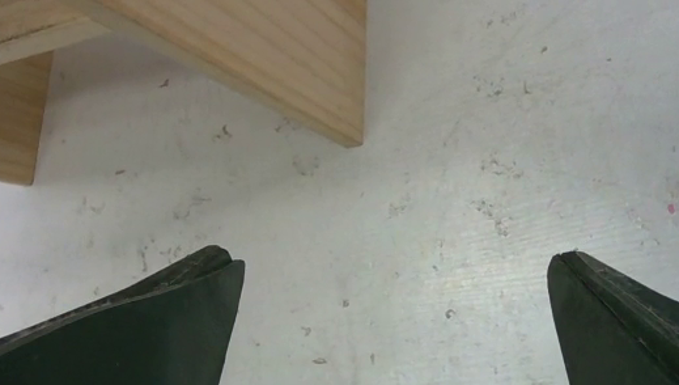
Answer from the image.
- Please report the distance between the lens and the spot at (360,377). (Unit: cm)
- The spot at (360,377) sits about 38.9cm away.
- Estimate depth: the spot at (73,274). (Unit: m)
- The depth is 0.561m.
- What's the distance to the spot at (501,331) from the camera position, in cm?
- Roughly 34.5cm.
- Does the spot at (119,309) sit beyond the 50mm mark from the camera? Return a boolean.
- True
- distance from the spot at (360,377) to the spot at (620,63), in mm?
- Around 267mm, point to point.
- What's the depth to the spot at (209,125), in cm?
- Somewhere near 50.9cm.
